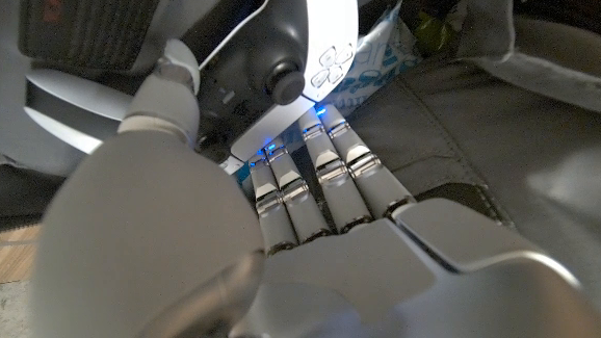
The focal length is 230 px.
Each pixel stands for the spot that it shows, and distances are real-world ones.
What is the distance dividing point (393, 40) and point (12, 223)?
28.2 cm

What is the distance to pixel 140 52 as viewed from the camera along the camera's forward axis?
5.53 inches

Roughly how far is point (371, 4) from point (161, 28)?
0.149 metres

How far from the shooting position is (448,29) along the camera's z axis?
0.714 ft

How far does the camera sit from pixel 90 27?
113 millimetres

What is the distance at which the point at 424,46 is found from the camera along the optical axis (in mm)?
223

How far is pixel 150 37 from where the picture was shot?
0.451 ft

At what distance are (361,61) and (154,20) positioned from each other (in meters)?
0.144

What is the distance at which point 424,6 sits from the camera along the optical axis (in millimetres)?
208

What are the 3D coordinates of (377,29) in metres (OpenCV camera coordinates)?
(0.058, -0.097, 0.185)

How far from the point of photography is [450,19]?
22.2cm

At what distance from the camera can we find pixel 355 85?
0.203 meters

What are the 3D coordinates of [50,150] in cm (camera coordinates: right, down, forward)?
(-15.7, -1.1, 13.8)

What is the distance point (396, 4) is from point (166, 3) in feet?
0.534

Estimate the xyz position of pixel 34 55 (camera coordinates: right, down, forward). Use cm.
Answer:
(-12.7, -5.0, 10.7)

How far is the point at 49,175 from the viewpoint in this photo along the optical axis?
14.9cm
